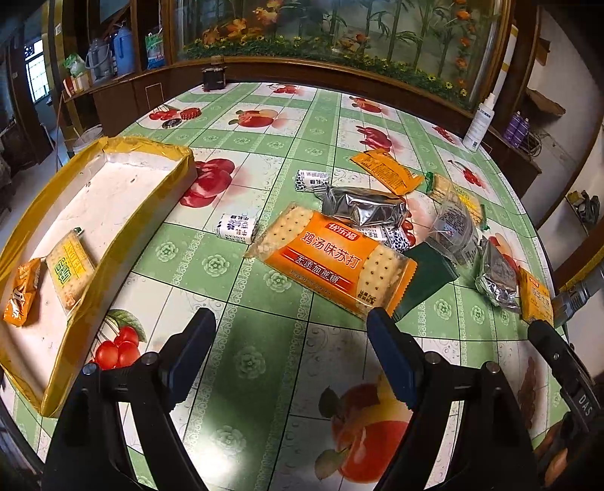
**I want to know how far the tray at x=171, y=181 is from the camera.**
0.192 m

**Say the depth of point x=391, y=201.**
0.188 m

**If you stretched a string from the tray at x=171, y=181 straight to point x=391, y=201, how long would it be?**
0.200 m

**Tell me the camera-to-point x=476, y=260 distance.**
0.211 m

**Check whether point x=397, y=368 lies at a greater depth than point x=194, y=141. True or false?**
false

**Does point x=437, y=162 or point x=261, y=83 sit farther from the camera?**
point x=261, y=83

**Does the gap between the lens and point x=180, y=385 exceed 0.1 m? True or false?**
false

